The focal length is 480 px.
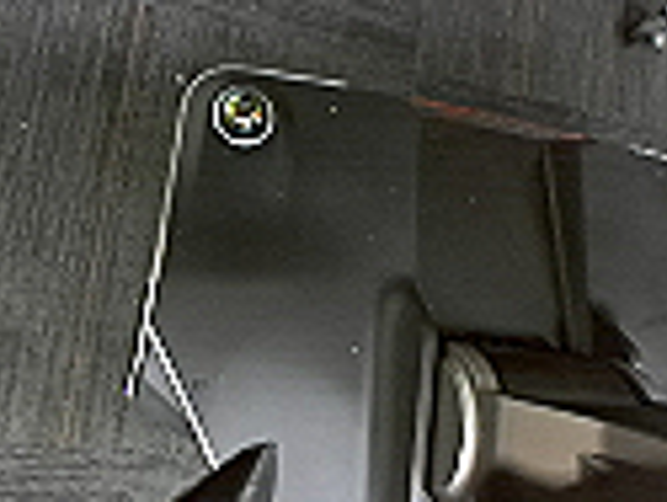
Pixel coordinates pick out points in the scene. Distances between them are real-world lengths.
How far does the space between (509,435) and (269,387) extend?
18.7 centimetres

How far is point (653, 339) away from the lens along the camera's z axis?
49.4 cm

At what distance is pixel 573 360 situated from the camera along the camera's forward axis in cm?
39.0

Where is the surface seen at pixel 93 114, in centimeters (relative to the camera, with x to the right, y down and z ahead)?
(-32.9, -18.7, 66.1)

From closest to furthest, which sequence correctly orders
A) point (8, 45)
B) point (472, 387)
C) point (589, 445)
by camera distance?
point (589, 445), point (472, 387), point (8, 45)

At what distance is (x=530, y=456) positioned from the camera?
0.960ft

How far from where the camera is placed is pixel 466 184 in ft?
1.732

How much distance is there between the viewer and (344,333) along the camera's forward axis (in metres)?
0.415

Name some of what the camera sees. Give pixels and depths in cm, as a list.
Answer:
- floor (29, 269): 62.4 cm

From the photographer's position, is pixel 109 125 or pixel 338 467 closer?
pixel 338 467

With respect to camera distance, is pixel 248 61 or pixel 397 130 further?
pixel 248 61

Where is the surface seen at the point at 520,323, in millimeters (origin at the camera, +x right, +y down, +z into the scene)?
(192, 74, 488)

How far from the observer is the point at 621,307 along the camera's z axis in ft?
1.618

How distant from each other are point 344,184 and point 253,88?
0.385ft

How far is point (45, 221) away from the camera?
2.080 ft

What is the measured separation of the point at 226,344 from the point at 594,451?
268 mm

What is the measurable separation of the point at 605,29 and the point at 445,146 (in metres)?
0.598

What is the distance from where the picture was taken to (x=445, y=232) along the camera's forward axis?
0.501 metres
